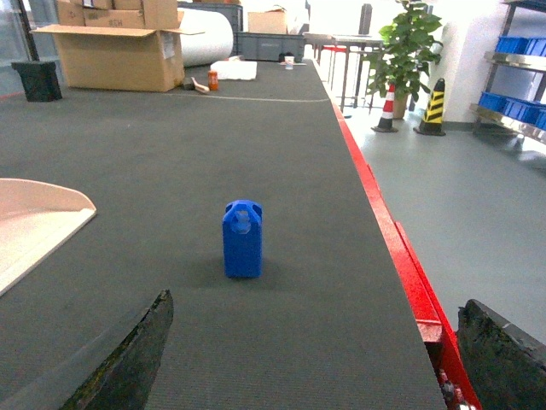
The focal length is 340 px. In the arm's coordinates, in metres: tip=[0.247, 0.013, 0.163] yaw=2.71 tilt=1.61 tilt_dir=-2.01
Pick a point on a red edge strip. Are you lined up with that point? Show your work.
Red edge strip: pixel (425, 305)
Going straight down, the gripper lands: below the picture
Error right in the picture ≈ 0.165 m
Error up in the picture ≈ 0.220 m
Picture right, in the arm's axes = (cos(yaw), sin(yaw)) = (cos(2.71), sin(2.71)) = (-0.908, 0.418)
Picture up, in the arm's axes = (-sin(yaw), cos(yaw)) = (-0.418, -0.908)
Move = error right × picture right + error up × picture up = 0.165 × (-0.908, 0.418) + 0.220 × (-0.418, -0.908) = (-0.242, -0.131) m
New position = tip + move = (0.247, 0.013) + (-0.242, -0.131) = (0.005, -0.118) m
Distance to move = √((-0.242)² + (-0.131)²) = 0.275 m
Lined up (within 0.02 m)? 0.275 ≥ 0.02, so no
